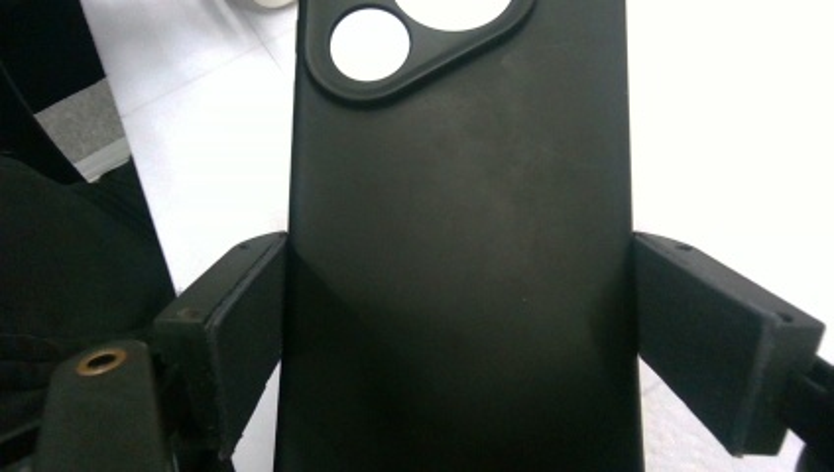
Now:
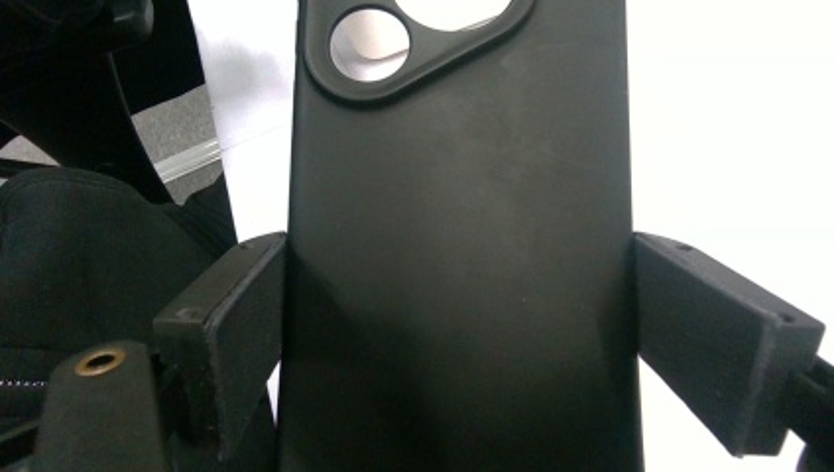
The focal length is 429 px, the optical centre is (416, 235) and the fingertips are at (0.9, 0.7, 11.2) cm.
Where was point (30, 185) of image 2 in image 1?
out of view
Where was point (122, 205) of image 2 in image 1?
[26, 182]
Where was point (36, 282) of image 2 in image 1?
out of view
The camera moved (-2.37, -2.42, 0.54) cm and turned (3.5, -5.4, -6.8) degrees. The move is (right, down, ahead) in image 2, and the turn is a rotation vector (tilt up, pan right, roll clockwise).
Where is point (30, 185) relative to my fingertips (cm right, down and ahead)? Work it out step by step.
Same point in image 1: out of view, so can't triangulate
Depth ≈ 23.1 cm
Right of the camera ≈ -21.0 cm
Down from the camera ≈ -2.7 cm
Offset = (right, down, depth) - fingertips = (-21.0, -2.7, 23.1) - (0.9, 0.7, 11.2) = (-21.9, -3.4, 11.9) cm
Would closing now pinch that exact spot? no
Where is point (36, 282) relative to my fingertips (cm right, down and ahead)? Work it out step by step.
Same point in image 1: out of view, so can't triangulate
Depth ≈ 19.1 cm
Right of the camera ≈ -17.1 cm
Down from the camera ≈ 2.1 cm
Offset = (right, down, depth) - fingertips = (-17.1, 2.1, 19.1) - (0.9, 0.7, 11.2) = (-18.0, 1.4, 7.9) cm
Would closing now pinch that exact spot? no
